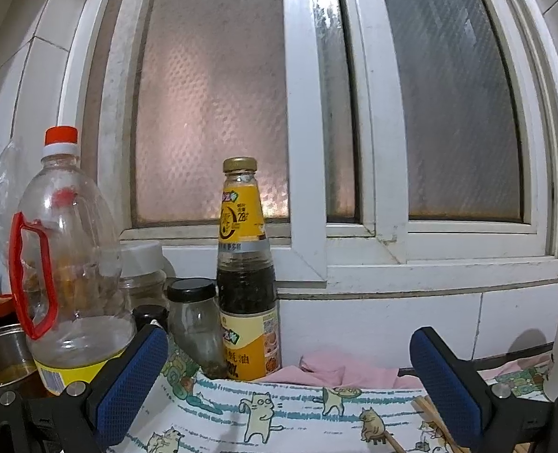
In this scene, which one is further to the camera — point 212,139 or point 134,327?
point 212,139

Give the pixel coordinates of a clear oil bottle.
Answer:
[68,269]

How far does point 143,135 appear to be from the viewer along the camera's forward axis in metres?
0.381

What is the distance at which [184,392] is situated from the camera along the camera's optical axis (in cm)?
22.6

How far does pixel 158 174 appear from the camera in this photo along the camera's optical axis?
1.258 feet

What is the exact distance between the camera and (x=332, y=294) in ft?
1.040

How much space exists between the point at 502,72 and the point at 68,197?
605 mm

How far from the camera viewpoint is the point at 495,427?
43mm

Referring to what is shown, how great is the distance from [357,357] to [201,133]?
34.4 cm

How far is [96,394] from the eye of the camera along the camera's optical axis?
2.40 inches

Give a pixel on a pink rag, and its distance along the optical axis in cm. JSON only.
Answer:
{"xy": [344, 369], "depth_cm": 26.4}

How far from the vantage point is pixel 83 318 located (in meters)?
0.173

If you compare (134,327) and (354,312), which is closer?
(134,327)

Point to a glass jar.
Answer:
[197, 325]

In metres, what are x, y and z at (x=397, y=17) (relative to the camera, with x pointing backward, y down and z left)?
(-0.346, -0.342, -0.186)

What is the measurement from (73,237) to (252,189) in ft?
0.537

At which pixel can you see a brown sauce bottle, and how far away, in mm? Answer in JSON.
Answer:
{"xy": [246, 278], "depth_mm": 259}

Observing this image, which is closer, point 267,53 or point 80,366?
point 80,366

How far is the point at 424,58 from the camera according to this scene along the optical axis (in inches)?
13.75

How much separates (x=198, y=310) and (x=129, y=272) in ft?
0.264

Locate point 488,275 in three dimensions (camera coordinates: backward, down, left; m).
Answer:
(-0.284, 0.056, -0.258)
